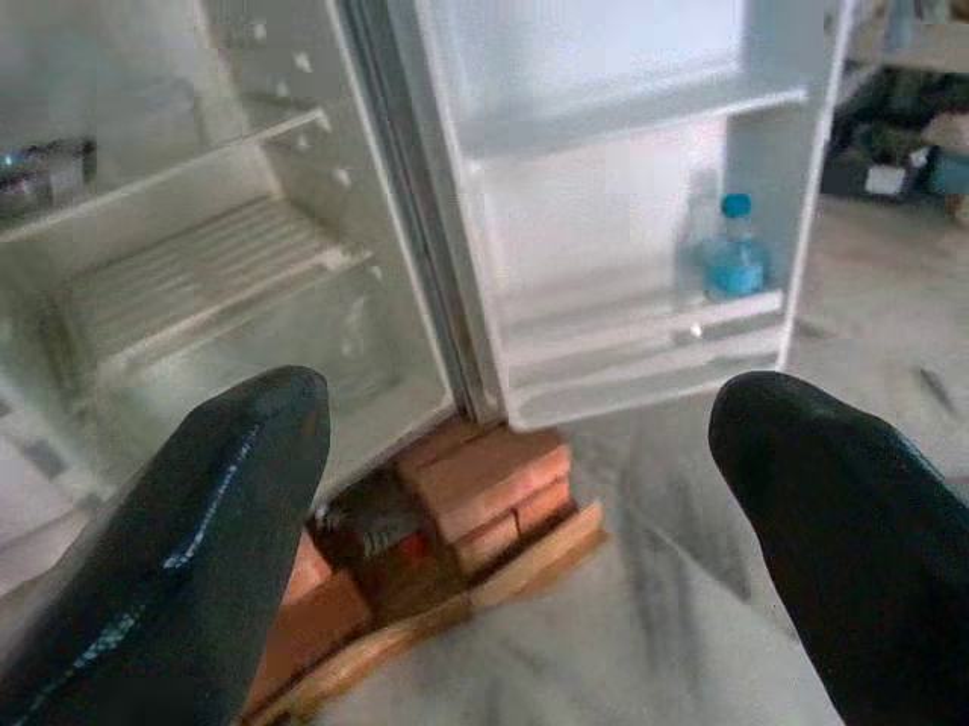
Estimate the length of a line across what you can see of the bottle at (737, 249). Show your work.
Actual size ≈ 11.1 cm
Endpoints: (737, 194), (737, 297)
Size in pixels = 297 - 194 = 103 px
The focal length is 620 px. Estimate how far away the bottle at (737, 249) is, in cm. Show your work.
Depth = focal length × actual size / size in pixels = 620 × 11.1 / 103 = 66.8 cm
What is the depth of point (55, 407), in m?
0.60
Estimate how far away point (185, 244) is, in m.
0.81
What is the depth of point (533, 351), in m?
0.69
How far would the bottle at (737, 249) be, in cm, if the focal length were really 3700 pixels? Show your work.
Depth = focal length × actual size / size in pixels = 3700 × 11.1 / 103 = 398.7 cm
